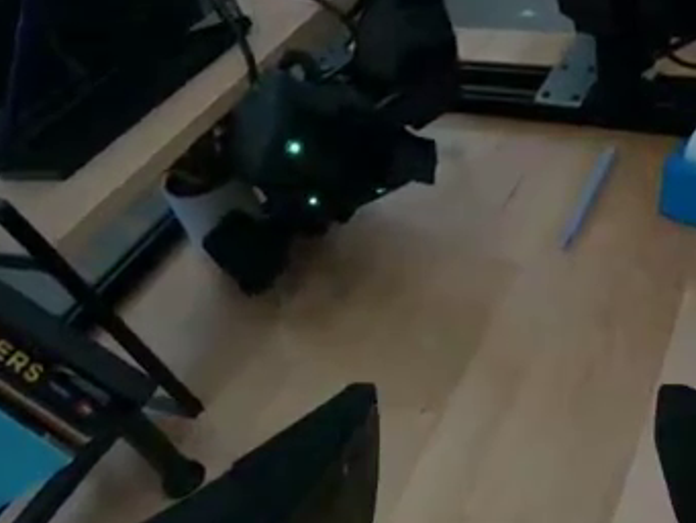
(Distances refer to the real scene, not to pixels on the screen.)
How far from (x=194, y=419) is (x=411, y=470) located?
178 millimetres

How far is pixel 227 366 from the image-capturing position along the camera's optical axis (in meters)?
0.544

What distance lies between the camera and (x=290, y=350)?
53.4 centimetres

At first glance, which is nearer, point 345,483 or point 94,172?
point 345,483

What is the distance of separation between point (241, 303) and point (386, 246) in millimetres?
135

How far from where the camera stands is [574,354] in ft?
1.483

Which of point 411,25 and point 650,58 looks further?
point 650,58

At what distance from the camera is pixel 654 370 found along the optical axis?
0.423 metres

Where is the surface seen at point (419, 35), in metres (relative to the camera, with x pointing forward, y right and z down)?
(0.464, 0.051, -0.156)

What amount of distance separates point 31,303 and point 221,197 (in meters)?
0.195

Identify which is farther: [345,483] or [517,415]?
[517,415]

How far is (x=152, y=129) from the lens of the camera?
530 millimetres

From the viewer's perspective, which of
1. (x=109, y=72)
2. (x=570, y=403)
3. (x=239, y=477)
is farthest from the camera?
(x=109, y=72)

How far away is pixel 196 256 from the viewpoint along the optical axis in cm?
65.9

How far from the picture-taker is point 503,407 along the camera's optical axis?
1.439ft

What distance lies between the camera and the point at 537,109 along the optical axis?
2.138 feet

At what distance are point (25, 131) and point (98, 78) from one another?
74mm

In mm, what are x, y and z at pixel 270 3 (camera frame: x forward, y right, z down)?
(629, -67, -233)

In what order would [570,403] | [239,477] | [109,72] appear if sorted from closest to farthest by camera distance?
[239,477] < [570,403] < [109,72]

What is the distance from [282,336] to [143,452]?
0.149 m

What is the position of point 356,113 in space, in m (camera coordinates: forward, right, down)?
(0.467, 0.007, -0.102)

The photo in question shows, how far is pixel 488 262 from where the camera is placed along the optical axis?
54.0cm

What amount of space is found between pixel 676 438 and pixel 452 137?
61.7 cm
